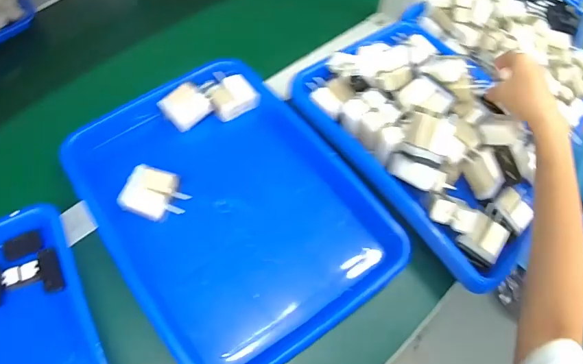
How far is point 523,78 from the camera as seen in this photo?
1.204ft

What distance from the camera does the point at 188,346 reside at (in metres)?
0.34

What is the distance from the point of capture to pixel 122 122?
1.473ft

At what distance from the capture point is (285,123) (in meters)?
0.48

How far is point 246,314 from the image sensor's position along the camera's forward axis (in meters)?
0.38

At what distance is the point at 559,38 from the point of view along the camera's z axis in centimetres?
55.1

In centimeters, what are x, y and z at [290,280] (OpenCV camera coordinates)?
(0.1, 9.5, 40.1)

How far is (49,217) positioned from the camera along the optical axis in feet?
1.24

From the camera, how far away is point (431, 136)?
413mm

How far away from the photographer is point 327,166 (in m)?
0.45
